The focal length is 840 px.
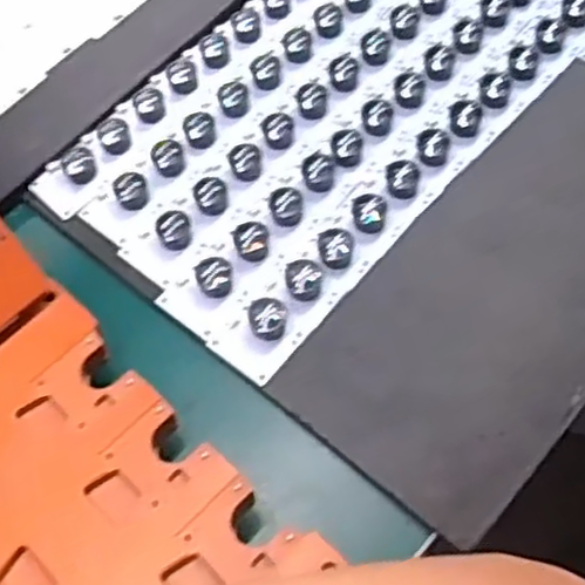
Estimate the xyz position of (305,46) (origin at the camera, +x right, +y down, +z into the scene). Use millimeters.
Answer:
(9, -176, 596)

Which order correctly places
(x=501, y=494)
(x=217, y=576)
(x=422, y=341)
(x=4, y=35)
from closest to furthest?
(x=217, y=576)
(x=501, y=494)
(x=422, y=341)
(x=4, y=35)

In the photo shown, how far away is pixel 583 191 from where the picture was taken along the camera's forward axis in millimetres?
515

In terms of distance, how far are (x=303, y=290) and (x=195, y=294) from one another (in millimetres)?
66

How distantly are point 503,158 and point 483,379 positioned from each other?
14.8 cm

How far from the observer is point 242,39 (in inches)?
24.06

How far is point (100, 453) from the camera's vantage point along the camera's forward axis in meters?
0.43

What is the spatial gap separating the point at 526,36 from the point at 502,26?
2.0cm

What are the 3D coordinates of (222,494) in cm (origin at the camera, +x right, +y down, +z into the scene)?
(-3.5, 10.0, 41.7)

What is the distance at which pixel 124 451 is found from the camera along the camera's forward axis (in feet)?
1.42

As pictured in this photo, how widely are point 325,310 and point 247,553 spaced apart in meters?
0.15

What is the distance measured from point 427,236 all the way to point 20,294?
0.789 ft

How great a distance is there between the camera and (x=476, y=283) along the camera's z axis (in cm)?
49.4

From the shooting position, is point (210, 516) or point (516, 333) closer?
point (210, 516)

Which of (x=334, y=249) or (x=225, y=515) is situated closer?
(x=225, y=515)

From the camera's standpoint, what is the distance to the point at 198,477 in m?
0.42

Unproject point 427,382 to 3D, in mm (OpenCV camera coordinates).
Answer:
(77, 52, 483)

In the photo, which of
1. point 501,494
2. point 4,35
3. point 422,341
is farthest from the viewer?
point 4,35

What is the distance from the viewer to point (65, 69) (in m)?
0.60

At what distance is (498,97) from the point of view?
0.56 metres

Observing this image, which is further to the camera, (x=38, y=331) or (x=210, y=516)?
(x=38, y=331)

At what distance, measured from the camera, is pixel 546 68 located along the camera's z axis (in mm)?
581

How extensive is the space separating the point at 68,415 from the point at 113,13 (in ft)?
1.09
